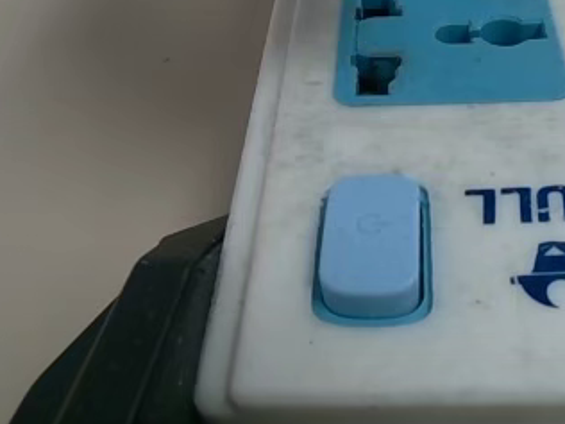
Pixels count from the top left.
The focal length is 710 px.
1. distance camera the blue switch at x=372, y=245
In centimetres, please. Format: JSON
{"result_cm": 7.6}
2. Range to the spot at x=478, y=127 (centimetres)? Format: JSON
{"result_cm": 8.9}
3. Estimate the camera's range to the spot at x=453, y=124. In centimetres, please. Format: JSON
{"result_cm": 9.0}
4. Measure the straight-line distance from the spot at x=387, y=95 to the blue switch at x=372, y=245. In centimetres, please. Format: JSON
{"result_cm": 2.9}
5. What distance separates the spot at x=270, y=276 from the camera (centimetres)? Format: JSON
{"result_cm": 7.8}
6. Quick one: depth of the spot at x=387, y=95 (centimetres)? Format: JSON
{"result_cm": 9.6}
